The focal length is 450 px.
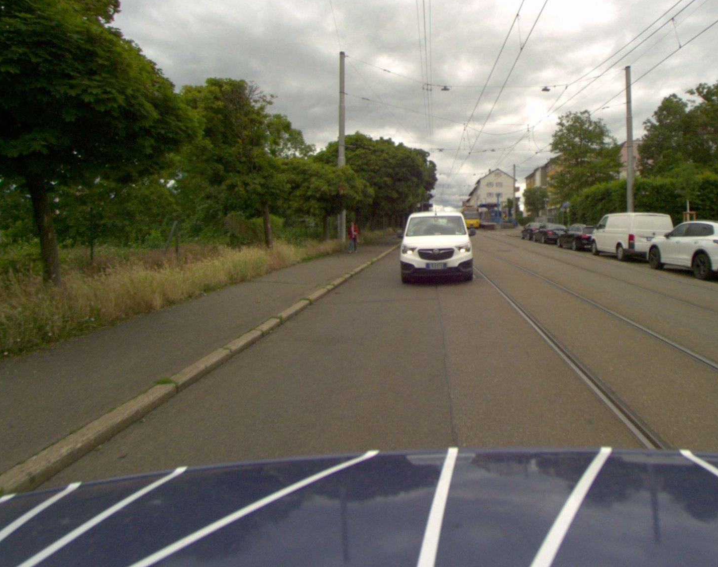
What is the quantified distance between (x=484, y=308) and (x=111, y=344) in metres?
5.83

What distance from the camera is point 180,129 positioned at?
22.2ft

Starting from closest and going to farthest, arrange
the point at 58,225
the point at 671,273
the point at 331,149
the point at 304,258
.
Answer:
the point at 671,273
the point at 304,258
the point at 58,225
the point at 331,149

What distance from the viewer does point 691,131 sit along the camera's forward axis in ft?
138

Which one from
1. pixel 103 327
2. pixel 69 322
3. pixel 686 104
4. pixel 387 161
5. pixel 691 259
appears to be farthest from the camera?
pixel 686 104

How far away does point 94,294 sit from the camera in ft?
26.6

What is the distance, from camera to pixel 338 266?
1663 centimetres

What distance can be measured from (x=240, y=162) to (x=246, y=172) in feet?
1.36

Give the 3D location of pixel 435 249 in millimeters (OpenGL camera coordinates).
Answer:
(1853, 800, -10493)

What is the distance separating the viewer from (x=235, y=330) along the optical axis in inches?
302

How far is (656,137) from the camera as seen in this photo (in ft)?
158

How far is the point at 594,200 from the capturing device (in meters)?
28.3

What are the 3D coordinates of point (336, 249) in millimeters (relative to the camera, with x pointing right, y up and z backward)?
(-863, 1658, -22255)

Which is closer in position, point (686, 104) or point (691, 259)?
point (691, 259)

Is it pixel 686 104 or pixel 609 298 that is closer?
pixel 609 298

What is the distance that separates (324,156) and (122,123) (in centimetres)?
2425

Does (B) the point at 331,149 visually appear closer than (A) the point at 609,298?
No

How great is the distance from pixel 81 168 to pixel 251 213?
27.4m

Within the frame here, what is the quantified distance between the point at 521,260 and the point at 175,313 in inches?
529

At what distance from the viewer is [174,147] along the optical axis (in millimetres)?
6585

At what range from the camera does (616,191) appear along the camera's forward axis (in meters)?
24.9

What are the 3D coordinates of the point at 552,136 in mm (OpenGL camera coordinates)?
(18412, 13843, -38970)

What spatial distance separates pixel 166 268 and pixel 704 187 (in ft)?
83.3
